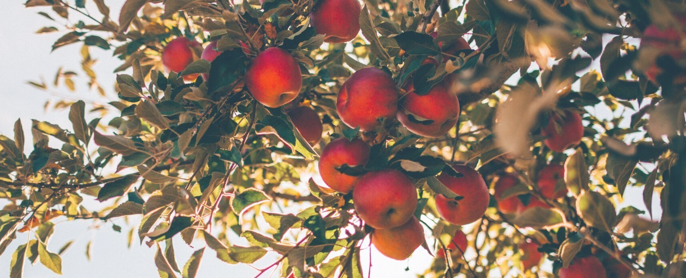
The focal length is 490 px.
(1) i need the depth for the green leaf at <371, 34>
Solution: 56.1 centimeters.
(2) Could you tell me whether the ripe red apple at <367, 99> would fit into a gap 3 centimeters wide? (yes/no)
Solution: No.
